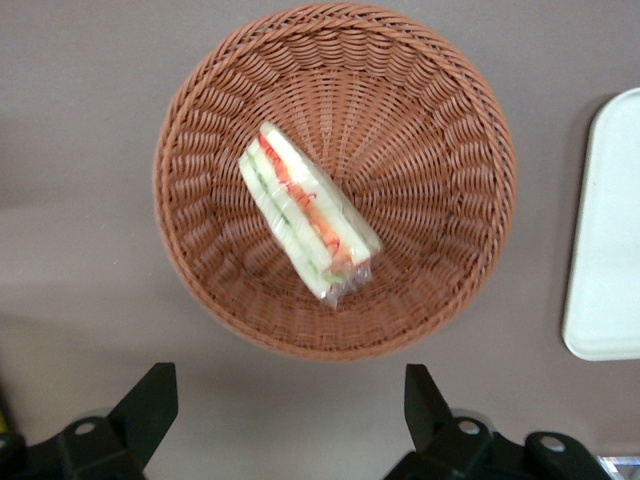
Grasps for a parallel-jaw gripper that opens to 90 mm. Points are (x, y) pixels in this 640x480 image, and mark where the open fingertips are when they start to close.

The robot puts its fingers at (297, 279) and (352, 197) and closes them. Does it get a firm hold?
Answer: Yes

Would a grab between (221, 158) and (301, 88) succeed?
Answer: No

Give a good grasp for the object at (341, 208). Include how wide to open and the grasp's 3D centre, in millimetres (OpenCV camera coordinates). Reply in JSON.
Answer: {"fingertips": [[283, 270], [354, 193]], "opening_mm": 76, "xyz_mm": [-4, -8, 275]}

